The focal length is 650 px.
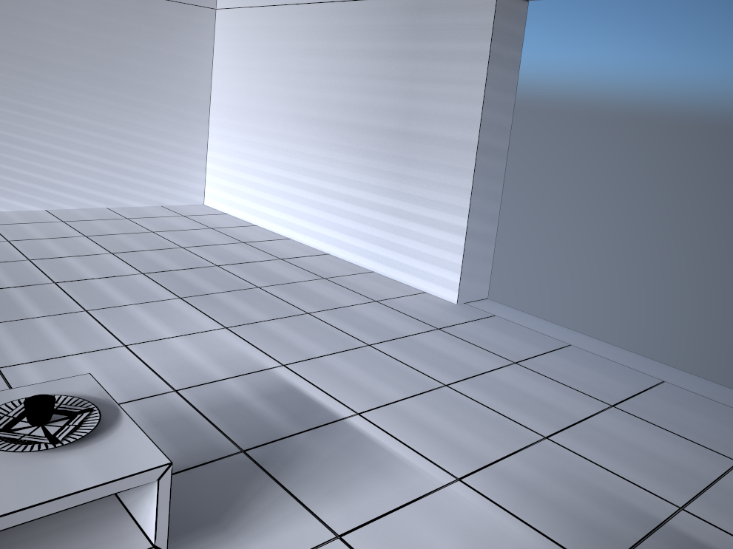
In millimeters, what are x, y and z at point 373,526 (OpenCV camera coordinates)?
(25, 847, 2310)

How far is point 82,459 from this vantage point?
1817 millimetres

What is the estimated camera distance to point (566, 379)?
3701 mm

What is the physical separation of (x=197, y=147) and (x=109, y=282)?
3.21 meters

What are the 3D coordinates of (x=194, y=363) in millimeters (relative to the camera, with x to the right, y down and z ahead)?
(-879, 452, 3390)

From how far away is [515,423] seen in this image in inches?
124

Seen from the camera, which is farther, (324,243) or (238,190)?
(238,190)

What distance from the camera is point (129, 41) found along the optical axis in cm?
648

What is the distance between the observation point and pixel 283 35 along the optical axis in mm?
6098

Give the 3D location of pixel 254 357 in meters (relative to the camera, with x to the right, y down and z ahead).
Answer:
(-0.60, 0.44, 3.55)

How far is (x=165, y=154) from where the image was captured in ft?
23.3

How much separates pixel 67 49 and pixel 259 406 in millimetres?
4811

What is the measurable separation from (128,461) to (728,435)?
279 cm

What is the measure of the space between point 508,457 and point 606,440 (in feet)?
1.79

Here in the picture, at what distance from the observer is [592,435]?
10.2 feet

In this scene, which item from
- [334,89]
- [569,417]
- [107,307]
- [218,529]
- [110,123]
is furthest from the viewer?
[110,123]

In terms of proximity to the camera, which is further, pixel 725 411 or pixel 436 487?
pixel 725 411

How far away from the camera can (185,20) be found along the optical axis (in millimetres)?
6803

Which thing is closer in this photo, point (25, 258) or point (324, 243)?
point (25, 258)

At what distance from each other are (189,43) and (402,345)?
185 inches

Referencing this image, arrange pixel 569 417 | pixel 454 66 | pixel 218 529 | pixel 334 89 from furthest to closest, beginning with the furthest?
pixel 334 89, pixel 454 66, pixel 569 417, pixel 218 529

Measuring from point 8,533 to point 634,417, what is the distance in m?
2.74

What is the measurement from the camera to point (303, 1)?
5.82 meters
